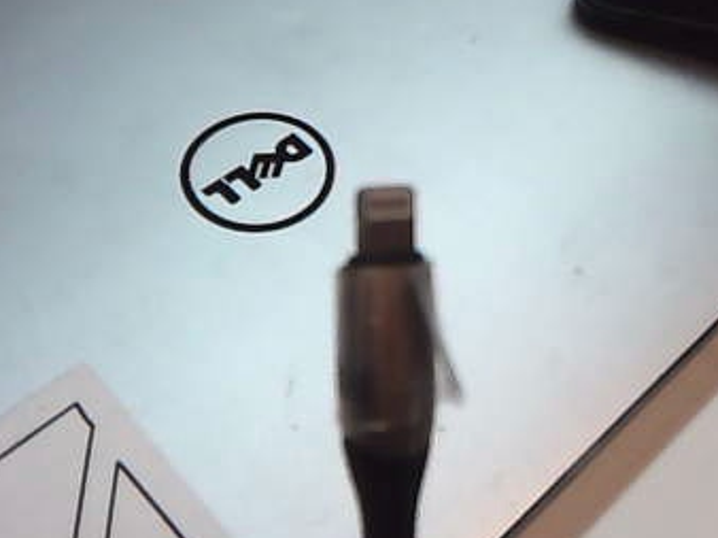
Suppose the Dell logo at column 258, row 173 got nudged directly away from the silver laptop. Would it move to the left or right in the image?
Right.
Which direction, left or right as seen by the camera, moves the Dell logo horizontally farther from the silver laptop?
Right.
